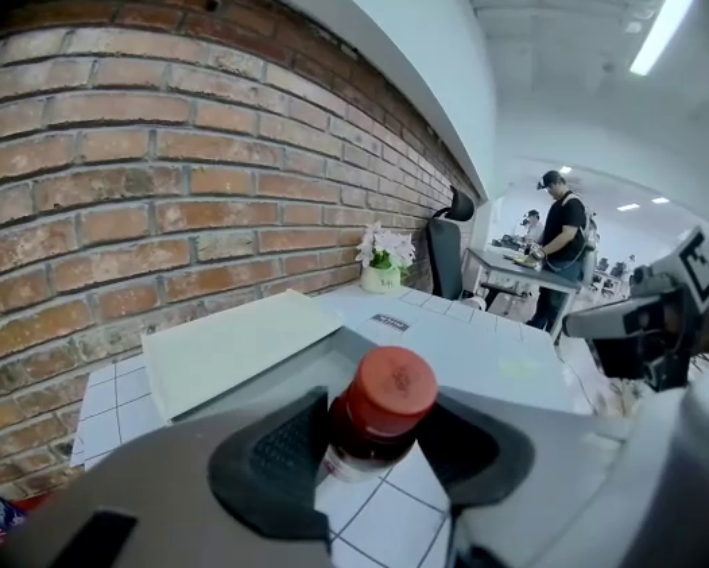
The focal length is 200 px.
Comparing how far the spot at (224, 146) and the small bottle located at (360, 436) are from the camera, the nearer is the small bottle located at (360, 436).
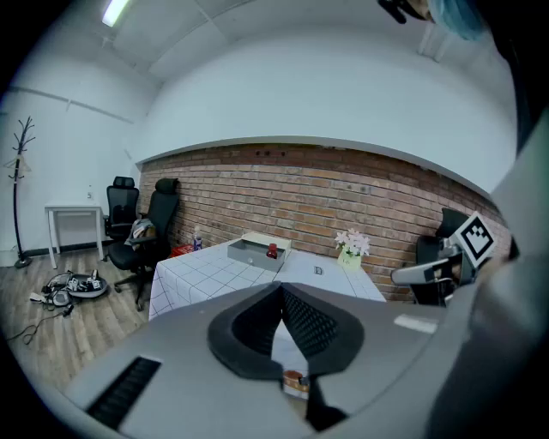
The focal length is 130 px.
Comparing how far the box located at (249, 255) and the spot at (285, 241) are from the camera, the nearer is the box located at (249, 255).
